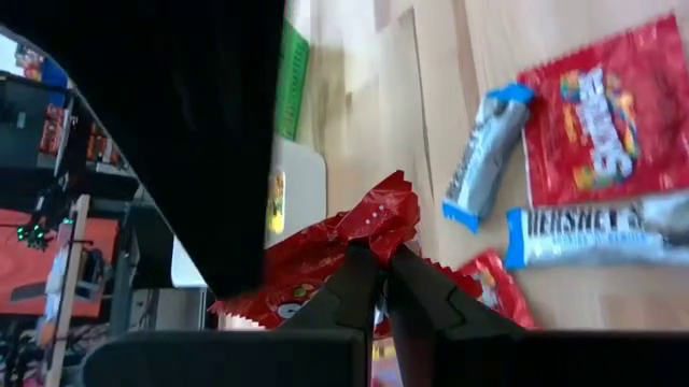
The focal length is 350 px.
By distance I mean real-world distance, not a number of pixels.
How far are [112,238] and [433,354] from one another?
3393 millimetres

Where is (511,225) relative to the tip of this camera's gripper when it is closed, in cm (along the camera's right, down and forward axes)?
(8.3, -0.3, 8.8)

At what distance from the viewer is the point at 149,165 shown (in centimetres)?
6.7

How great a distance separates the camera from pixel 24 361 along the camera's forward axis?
95.64 inches

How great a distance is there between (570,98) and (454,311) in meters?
0.173

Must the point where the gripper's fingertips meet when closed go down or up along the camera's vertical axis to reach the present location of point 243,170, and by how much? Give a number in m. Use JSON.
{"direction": "up", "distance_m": 0.025}

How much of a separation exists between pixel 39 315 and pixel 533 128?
3.424m

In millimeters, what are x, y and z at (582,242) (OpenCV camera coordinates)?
(111, 21, 163)

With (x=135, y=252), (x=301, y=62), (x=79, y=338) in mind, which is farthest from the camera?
(x=79, y=338)

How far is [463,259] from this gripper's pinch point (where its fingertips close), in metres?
0.132

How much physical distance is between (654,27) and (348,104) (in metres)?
0.225

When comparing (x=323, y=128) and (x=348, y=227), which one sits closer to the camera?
(x=348, y=227)

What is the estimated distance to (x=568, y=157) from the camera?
18.0 cm

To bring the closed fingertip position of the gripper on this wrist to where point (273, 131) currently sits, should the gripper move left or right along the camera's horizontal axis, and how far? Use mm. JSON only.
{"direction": "left", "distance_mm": 26}

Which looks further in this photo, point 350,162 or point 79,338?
point 79,338

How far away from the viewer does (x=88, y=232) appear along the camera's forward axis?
2737 millimetres

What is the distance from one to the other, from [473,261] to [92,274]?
3.363 metres

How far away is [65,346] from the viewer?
2.427 metres

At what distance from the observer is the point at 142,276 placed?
226.7 centimetres

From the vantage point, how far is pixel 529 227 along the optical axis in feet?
0.615

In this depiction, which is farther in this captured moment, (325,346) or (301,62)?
(301,62)

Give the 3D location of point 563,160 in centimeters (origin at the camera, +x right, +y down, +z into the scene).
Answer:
(11.4, -1.9, 18.3)

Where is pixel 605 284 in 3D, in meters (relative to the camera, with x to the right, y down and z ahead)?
(0.124, 0.042, 0.166)

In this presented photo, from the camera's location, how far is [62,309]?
2433 mm

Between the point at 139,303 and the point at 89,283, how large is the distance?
0.402 m

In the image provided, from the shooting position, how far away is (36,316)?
2500 mm

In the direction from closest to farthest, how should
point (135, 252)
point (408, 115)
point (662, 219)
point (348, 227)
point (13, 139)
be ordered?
point (348, 227) < point (662, 219) < point (408, 115) < point (135, 252) < point (13, 139)
